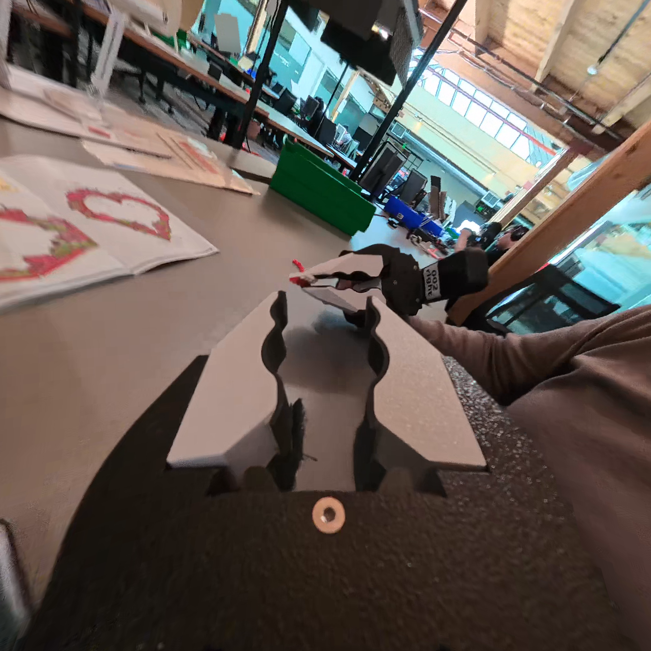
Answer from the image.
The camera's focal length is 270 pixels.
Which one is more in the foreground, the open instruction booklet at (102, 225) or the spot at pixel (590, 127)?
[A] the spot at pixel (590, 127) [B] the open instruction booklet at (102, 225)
B

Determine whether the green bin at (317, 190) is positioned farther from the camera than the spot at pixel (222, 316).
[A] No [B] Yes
B

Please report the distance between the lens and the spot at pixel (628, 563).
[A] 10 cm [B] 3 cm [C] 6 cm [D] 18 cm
D

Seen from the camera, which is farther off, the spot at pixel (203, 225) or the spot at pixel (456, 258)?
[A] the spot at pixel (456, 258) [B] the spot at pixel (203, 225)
B

